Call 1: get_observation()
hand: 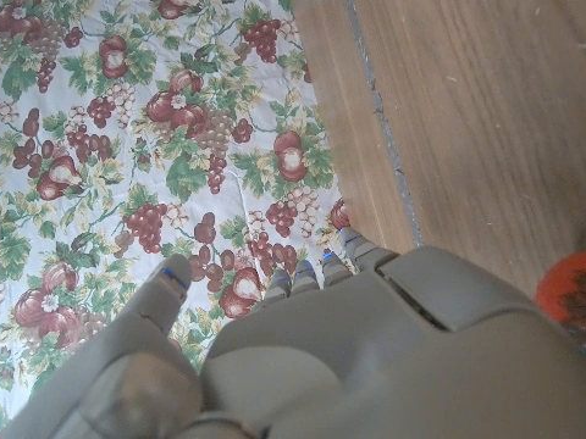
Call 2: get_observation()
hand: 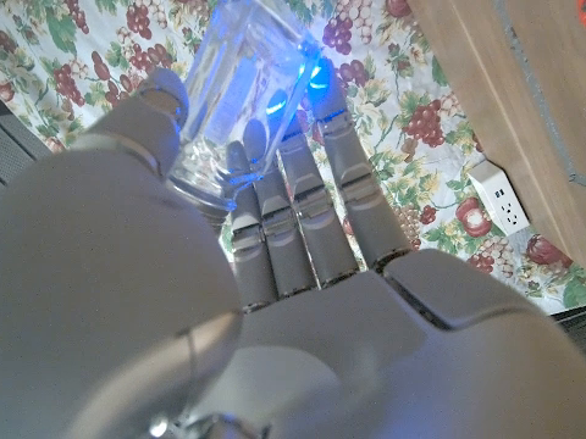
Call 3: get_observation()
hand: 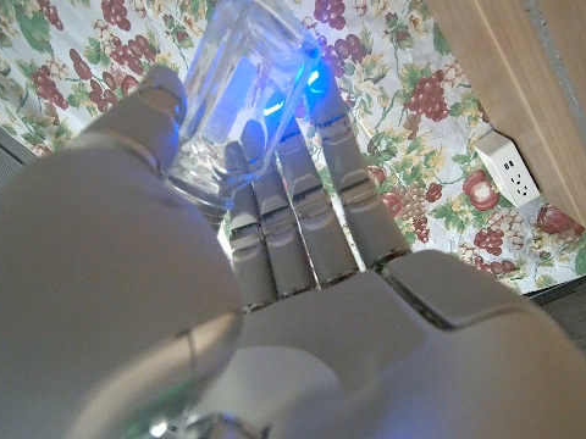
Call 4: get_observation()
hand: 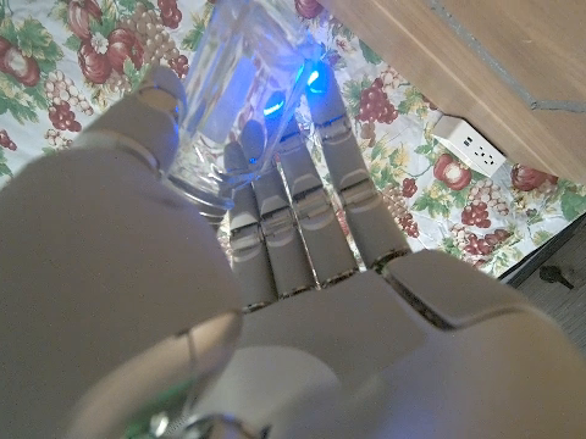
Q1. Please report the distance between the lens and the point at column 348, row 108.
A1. 0.575 meters

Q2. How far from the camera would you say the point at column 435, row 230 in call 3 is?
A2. 0.675 meters

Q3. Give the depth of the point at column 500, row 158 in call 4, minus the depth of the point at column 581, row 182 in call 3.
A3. 0.181 meters

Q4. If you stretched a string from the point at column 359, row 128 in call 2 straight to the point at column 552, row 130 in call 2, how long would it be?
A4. 0.323 meters

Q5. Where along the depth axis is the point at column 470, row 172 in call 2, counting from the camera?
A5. 0.610 meters

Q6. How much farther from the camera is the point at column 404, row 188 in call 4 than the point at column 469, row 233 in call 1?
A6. 0.463 meters

